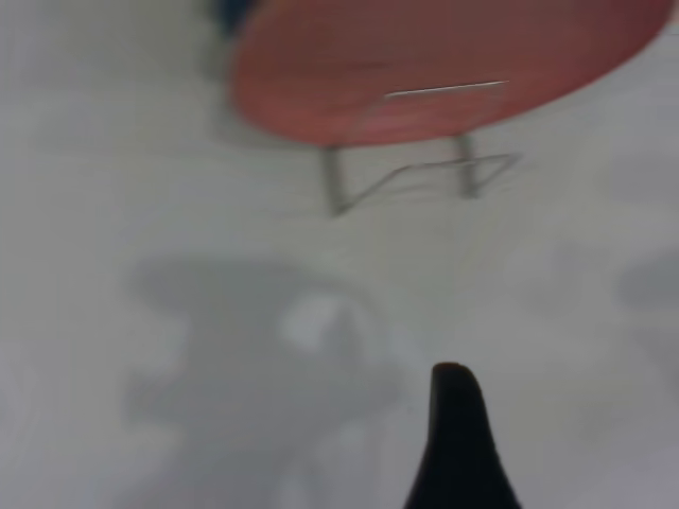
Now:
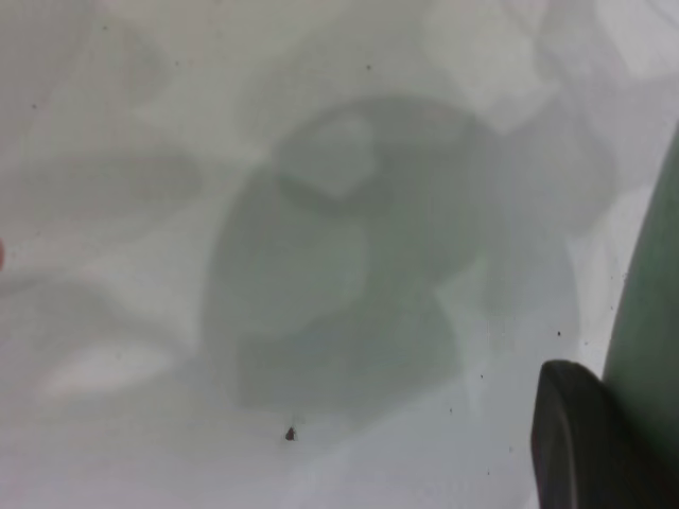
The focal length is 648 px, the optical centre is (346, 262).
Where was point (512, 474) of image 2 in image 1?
out of view
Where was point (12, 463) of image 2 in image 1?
[537, 201]
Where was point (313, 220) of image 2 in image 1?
out of view
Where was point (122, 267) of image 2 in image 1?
[592, 115]
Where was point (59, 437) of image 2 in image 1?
[558, 194]
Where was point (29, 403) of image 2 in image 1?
[546, 175]
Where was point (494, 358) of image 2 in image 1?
out of view
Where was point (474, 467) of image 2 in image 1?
out of view
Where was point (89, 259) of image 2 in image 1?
[578, 109]
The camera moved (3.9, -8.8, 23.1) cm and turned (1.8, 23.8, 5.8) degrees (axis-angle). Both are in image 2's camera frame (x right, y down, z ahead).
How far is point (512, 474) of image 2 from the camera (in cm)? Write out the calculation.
In image 1: out of view, so can't triangulate
Estimated depth ≈ 29.7 cm
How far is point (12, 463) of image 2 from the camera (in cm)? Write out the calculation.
In image 1: (537, 201)
Lens distortion: small
With the camera's turn undone = (537, 201) rotated by (-1.8, -23.8, -5.8) degrees = (257, 218)
Parallax in x = 257 - 12 = 245 px
Pixels from centre = 257 - 346 = -89 px
Depth = (focal length × move right - pixels from centre × move ahead) / parallax = (648 × 3.9 - (-89) × 23.1) / 245 = (2527.2 - (-2055.9)) / 245 = 4583.1 / 245 = 18.7 cm
